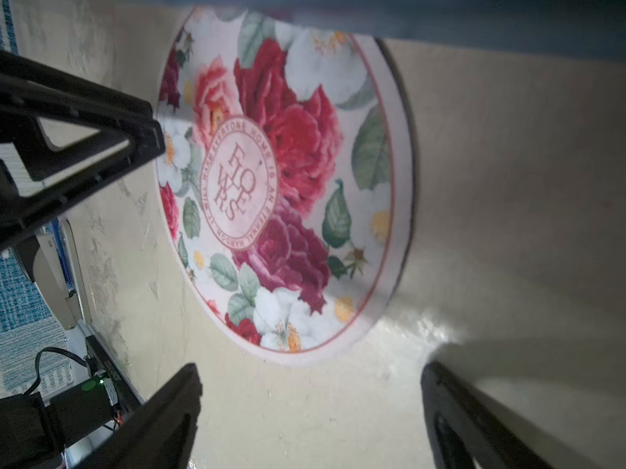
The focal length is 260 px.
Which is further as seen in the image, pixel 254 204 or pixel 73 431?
pixel 73 431

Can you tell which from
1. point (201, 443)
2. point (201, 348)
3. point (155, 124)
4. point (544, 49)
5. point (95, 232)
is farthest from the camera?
point (95, 232)

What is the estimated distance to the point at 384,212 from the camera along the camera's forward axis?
0.10 metres

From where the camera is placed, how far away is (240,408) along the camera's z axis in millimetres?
189

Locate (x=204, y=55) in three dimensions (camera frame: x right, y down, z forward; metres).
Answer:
(-0.059, -0.090, 0.141)

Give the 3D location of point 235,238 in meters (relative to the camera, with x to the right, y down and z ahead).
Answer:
(-0.046, 0.002, 0.155)

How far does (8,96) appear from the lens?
0.09 m

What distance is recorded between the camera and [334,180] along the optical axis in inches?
4.29

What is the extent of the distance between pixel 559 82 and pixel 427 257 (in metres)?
0.06

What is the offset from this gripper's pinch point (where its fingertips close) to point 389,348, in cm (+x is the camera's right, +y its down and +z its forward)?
(3.1, -0.6, 1.3)

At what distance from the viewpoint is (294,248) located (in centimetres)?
12.9

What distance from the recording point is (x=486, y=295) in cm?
8.4

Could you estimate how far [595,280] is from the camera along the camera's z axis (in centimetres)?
6.9

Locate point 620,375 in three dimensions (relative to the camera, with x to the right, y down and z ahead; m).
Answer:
(0.080, 0.034, 0.069)

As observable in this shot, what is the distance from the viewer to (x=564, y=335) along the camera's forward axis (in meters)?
0.07

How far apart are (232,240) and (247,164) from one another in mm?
45

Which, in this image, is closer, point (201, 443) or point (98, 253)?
point (201, 443)

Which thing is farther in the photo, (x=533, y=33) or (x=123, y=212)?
(x=123, y=212)

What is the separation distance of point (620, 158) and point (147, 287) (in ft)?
1.00

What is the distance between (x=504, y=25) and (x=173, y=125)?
0.574 feet

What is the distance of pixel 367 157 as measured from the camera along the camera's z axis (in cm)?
9.9

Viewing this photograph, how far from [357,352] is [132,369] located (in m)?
0.34

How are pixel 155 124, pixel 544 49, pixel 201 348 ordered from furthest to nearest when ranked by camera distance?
1. pixel 201 348
2. pixel 155 124
3. pixel 544 49

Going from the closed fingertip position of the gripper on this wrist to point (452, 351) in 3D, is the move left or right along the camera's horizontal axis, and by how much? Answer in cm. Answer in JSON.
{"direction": "right", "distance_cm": 4.9}

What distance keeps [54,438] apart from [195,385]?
0.40 meters

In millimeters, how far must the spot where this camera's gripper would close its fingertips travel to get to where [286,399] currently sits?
74

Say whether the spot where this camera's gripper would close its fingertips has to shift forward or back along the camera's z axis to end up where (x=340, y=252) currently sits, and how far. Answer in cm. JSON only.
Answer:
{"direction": "forward", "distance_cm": 1.8}
